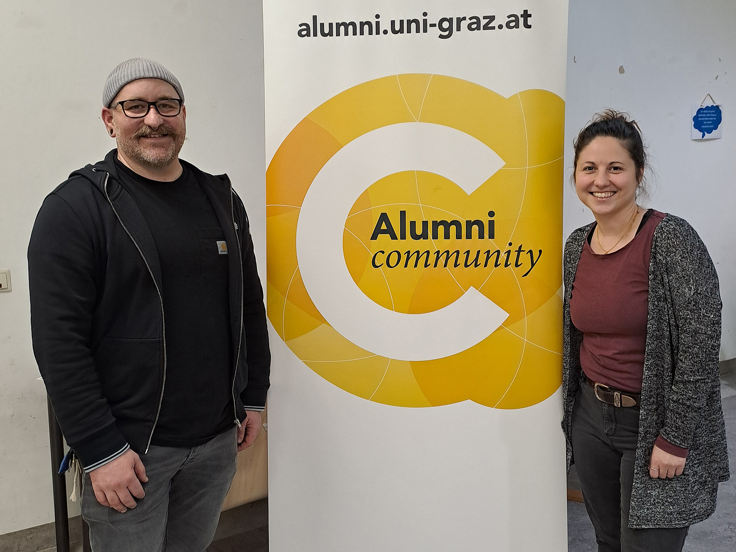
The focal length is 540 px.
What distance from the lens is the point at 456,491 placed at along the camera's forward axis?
5.55 feet

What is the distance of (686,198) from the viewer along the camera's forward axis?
354 cm

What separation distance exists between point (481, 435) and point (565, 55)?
1185mm

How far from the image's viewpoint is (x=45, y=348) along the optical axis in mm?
1201

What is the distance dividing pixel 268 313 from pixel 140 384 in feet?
1.71

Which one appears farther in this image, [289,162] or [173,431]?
[289,162]

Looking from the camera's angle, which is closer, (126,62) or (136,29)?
(126,62)

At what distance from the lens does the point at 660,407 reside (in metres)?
1.34

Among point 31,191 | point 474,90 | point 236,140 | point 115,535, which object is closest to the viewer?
point 115,535

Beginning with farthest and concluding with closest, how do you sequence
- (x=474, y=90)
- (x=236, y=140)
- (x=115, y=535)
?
(x=236, y=140) → (x=474, y=90) → (x=115, y=535)

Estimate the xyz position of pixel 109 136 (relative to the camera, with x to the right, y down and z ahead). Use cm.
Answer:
(-105, -56, 218)

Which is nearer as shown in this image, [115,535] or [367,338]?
[115,535]

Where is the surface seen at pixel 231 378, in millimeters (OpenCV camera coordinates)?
(-375, 281, 1472)

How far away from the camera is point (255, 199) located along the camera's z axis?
253cm

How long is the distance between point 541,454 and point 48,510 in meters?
2.00

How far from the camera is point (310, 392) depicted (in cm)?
174

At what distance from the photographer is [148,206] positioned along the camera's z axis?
4.43ft

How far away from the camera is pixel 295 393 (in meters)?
1.75

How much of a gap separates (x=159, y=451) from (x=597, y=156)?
53.3 inches

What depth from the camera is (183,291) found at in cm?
137

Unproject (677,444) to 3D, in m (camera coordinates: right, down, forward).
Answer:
(0.75, 0.41, 1.30)

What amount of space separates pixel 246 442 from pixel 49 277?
0.78m

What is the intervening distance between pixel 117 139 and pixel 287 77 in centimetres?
56
